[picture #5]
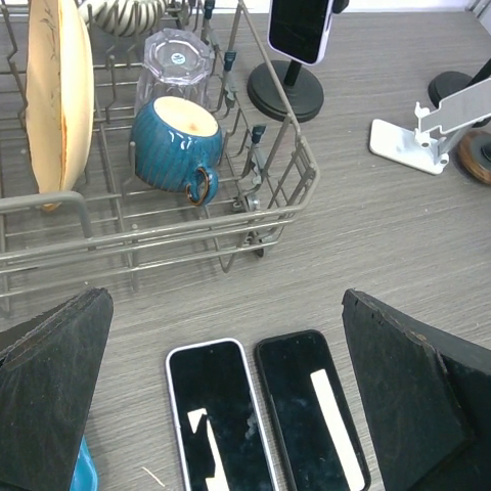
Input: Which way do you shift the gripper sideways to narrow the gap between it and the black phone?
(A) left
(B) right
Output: (B)
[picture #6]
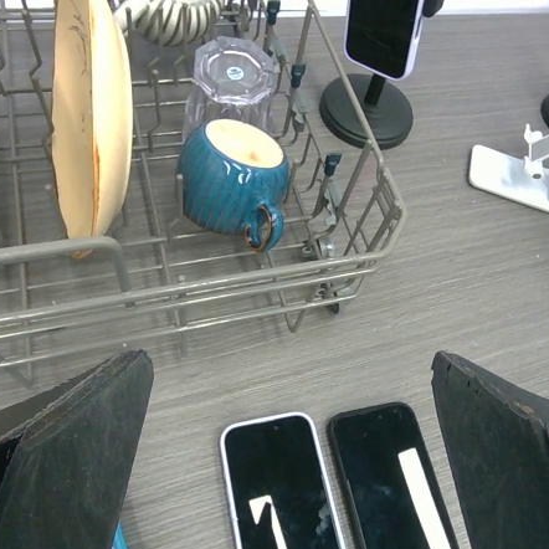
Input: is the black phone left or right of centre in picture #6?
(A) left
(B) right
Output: (B)
